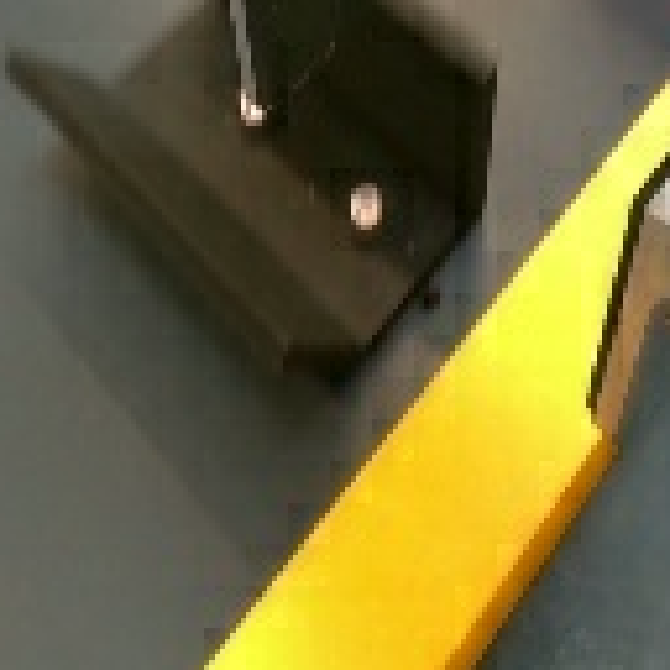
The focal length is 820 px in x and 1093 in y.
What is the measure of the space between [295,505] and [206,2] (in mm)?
150

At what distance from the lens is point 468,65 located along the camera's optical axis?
224mm

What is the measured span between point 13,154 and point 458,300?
156mm

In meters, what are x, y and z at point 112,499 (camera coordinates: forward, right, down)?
(0.232, -0.062, 0.035)

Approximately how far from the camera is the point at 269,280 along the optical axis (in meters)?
0.232

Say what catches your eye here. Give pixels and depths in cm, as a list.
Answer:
- dark fixture [269, 170]: 26.8 cm

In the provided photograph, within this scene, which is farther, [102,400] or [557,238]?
[102,400]

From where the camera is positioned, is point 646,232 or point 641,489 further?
point 641,489

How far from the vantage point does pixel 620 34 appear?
0.293 metres

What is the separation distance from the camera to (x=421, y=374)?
9.49 inches

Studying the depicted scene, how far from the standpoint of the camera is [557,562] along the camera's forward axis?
214mm

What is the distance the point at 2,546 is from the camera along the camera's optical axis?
228 mm

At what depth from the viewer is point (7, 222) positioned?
276mm

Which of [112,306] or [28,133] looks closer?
[112,306]

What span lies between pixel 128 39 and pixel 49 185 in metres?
0.055

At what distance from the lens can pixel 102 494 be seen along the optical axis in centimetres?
23.3

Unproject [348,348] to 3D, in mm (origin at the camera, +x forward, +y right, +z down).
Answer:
(231, 4, 3)

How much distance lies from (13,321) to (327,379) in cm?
9.9
